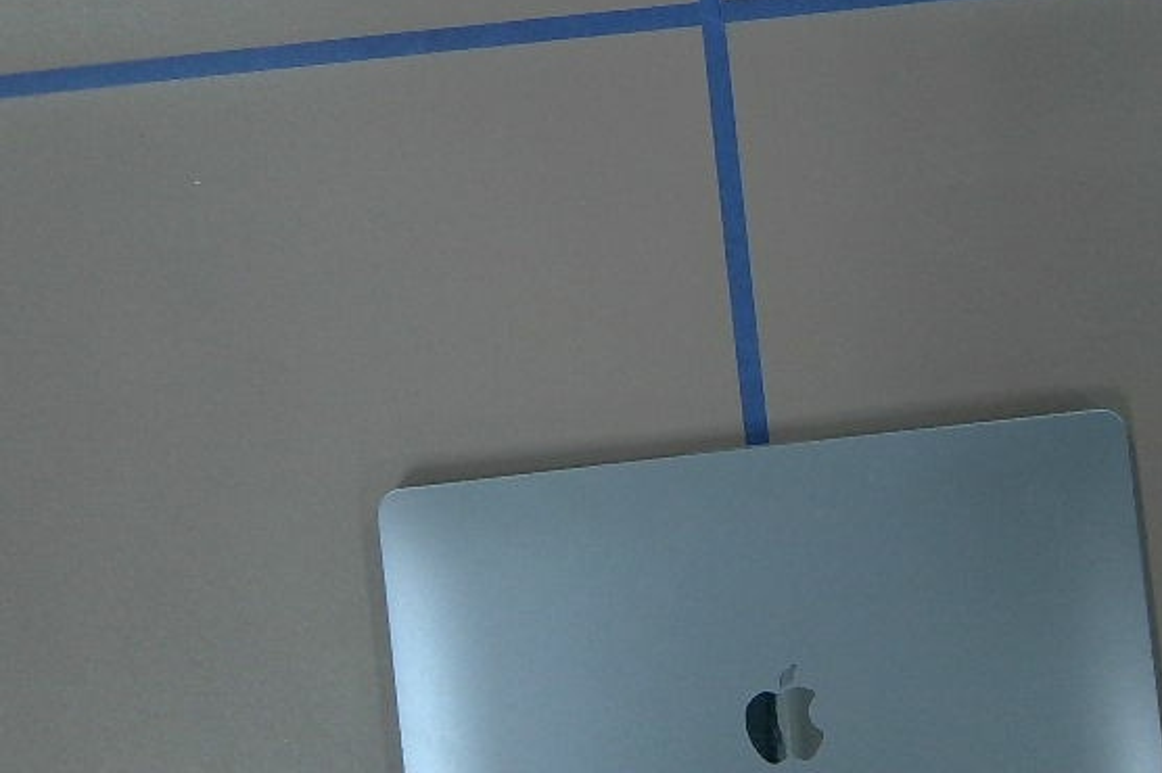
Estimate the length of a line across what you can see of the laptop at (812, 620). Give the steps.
True span ≈ 30.8 cm
Endpoints: (393, 661), (1146, 589)
Apparent span = √((1146 - 393)² + (661 - 589)²) = 756 px
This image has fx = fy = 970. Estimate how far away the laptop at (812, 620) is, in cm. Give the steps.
Distance = focal length · true span / apparent span = 970 · 30.8 / 756 = 39.5 cm
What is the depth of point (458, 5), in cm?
41.0
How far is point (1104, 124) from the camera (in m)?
0.41
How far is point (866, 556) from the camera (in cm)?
39.5
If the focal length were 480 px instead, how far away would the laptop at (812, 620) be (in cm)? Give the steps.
Distance = focal length · true span / apparent span = 480 · 30.8 / 756 = 19.6 cm
